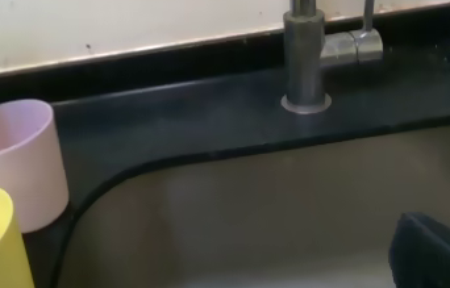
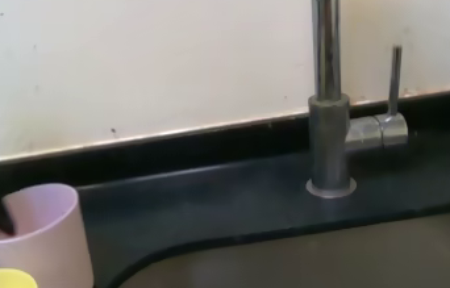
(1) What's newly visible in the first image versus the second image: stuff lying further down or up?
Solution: down
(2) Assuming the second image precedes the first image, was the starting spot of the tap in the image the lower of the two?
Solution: yes
